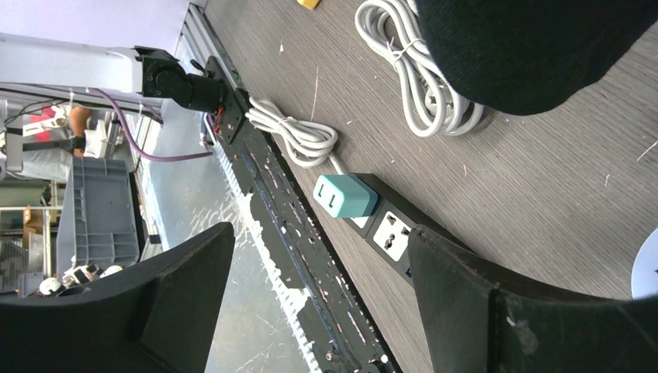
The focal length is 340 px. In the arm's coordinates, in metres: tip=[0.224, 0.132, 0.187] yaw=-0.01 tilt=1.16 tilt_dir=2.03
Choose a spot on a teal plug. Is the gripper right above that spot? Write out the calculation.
Teal plug: at (346, 197)
Where the gripper would land: (478, 225)
Error right in the image ≈ -0.082 m
Error up in the image ≈ 0.024 m
Image right, in the arm's axes = (cos(yaw), sin(yaw)) = (cos(-0.01), sin(-0.01)) = (1.000, -0.010)
Image up, in the arm's axes = (-sin(yaw), cos(yaw)) = (0.010, 1.000)
Move = error right × image right + error up × image up = -0.082 × (1.000, -0.010) + 0.024 × (0.010, 1.000) = (-0.082, 0.025) m
Goal = tip + move = (0.224, 0.132) + (-0.082, 0.025) = (0.142, 0.157) m
Distance to move = √((-0.082)² + 0.025²) = 0.086 m
Lined up (within 0.02 m)? 0.086 ≥ 0.02, so no
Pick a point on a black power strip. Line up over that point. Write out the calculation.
Black power strip: at (382, 228)
Where the gripper would land: (478, 225)
Error right in the image ≈ -0.077 m
Error up in the image ≈ -0.004 m
Image right, in the arm's axes = (cos(yaw), sin(yaw)) = (cos(-0.01), sin(-0.01)) = (1.000, -0.010)
Image up, in the arm's axes = (-sin(yaw), cos(yaw)) = (0.010, 1.000)
Move = error right × image right + error up × image up = -0.077 × (1.000, -0.010) + (-0.004) × (0.010, 1.000) = (-0.077, -0.003) m
Goal = tip + move = (0.224, 0.132) + (-0.077, -0.003) = (0.147, 0.129) m
Distance to move = √((-0.077)² + (-0.003)²) = 0.077 m
Lined up to begin with (within 0.02 m)? 0.077 ≥ 0.02, so no
